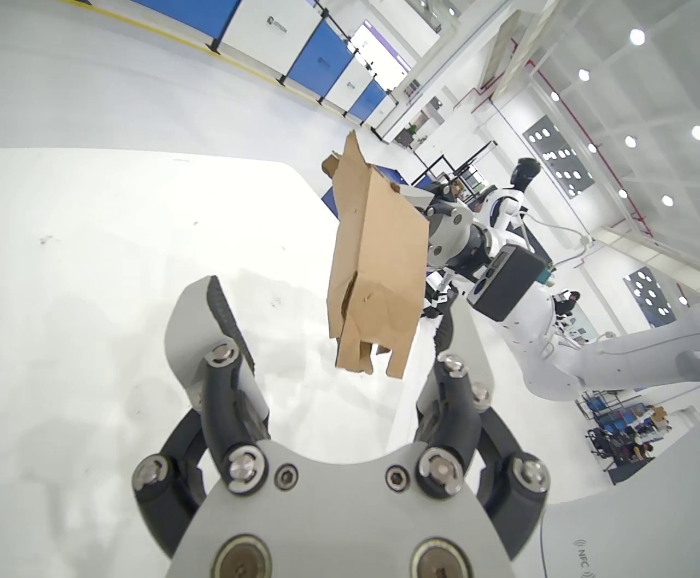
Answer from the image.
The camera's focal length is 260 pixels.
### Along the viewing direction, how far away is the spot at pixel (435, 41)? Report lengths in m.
4.73 metres

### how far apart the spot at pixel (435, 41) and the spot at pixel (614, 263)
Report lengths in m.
5.74 metres

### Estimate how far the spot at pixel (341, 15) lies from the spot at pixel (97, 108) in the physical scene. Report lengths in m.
5.43 metres

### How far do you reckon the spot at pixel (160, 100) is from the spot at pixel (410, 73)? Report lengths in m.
5.38 metres

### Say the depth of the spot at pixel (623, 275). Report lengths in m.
4.99 metres

